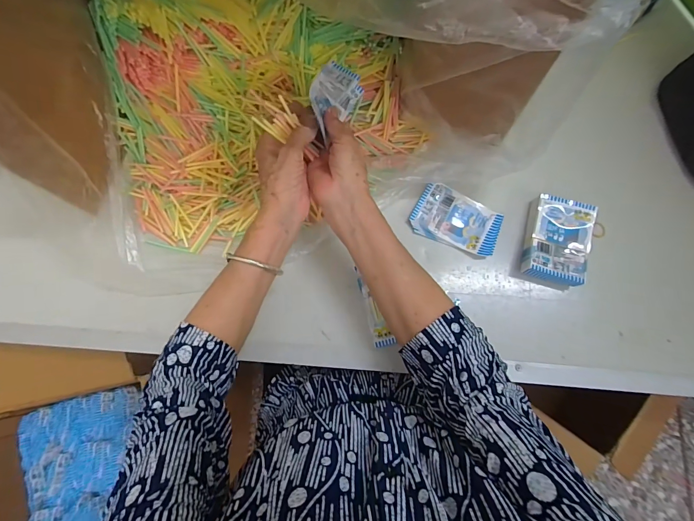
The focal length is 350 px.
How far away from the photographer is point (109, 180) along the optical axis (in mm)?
442

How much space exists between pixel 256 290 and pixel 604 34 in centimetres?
36.7

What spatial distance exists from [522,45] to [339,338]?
0.350 meters

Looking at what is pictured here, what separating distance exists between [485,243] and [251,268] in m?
0.297

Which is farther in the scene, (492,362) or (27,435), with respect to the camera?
(27,435)

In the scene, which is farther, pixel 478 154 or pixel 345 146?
pixel 478 154

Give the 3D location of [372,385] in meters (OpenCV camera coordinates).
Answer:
(0.033, 0.163, 0.460)

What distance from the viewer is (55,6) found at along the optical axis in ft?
1.179

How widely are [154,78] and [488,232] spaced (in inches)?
19.06

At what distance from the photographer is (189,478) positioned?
259 millimetres

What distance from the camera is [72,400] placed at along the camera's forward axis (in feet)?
2.058

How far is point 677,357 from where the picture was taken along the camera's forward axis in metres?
0.555

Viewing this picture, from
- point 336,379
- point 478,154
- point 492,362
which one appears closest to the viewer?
point 492,362

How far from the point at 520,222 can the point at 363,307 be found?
24.5 cm

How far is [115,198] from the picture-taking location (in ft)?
1.464

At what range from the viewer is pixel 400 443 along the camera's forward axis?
0.325 metres

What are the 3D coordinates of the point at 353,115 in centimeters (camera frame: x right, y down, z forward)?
(0.9, -20.0, 48.8)

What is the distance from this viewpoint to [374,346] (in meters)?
0.441

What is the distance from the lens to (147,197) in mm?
473

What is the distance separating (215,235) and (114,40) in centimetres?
26.5

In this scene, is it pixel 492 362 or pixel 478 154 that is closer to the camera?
pixel 492 362

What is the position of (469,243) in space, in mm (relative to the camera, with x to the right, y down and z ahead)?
(160, -22, 464)

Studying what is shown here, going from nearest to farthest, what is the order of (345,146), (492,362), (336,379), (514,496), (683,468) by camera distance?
(514,496) → (492,362) → (345,146) → (336,379) → (683,468)
